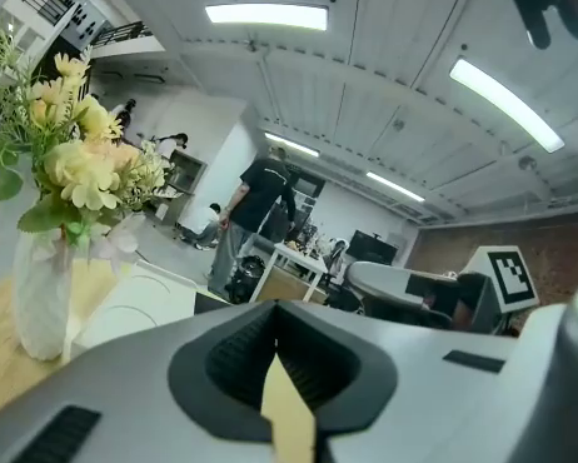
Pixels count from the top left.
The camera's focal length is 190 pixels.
Roughly how far is the spot at pixel (183, 308) from the spot at pixel (335, 213) in the actual scene? Report lengths in feet. Around 15.1ft
Less than 10ft from the camera: is that where the spot at pixel (335, 213) is? No
Between the spot at pixel (120, 188) and the spot at pixel (98, 185), which is at greater depth? The spot at pixel (120, 188)
As seen in the photo, which lies farther from the camera: the spot at pixel (395, 159) or the spot at pixel (183, 308)? The spot at pixel (395, 159)
Say the depth of the spot at pixel (398, 68). Report lengths in feet. Around 4.4ft
What distance is the spot at pixel (410, 119) from the camera at? Report lengths in feet. Around 6.4ft
